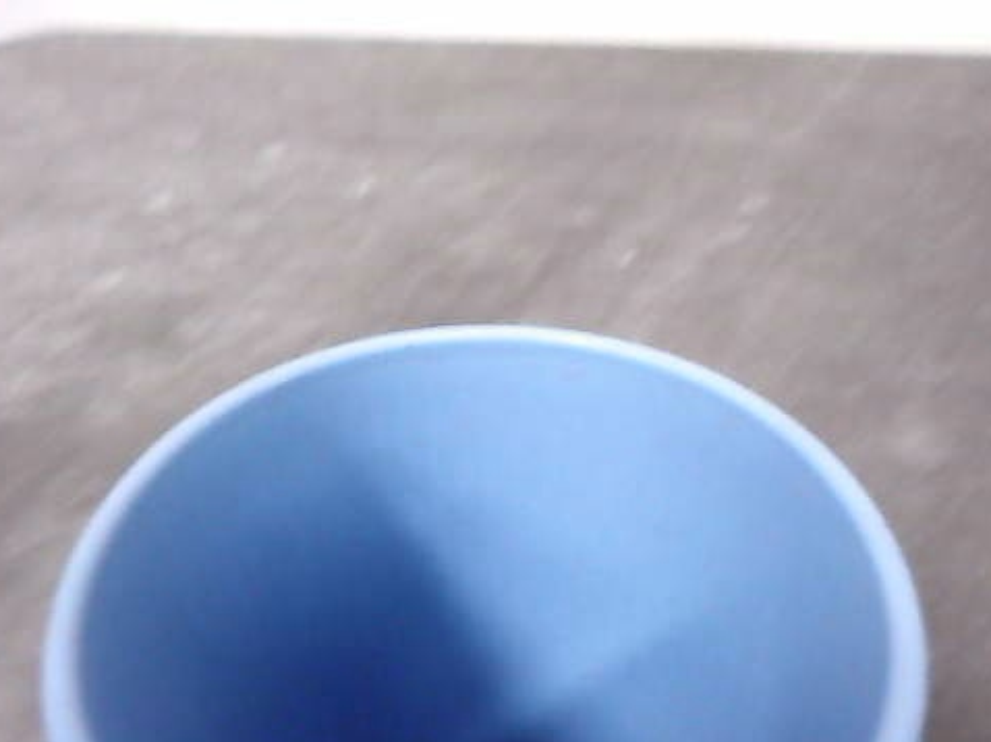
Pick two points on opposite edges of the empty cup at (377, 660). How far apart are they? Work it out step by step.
Actual size ≈ 6.9 cm
Edges: (44, 660), (925, 660)
Size in pixels = 925 - 44 = 881 px
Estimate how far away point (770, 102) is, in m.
0.465
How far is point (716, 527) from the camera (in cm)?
10.3
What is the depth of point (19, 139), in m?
0.568
